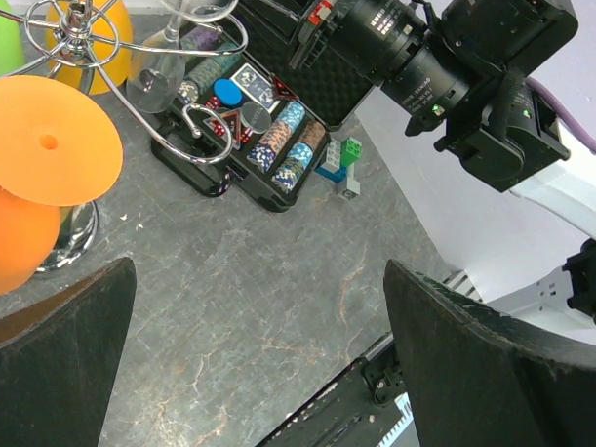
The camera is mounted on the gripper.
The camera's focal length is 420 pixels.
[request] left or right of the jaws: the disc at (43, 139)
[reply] Left, I think.
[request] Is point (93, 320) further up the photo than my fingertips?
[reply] No.
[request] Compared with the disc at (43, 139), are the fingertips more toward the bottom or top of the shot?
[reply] The fingertips are closer to the bottom edge than the disc at (43, 139).
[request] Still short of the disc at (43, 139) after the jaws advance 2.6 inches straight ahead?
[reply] yes
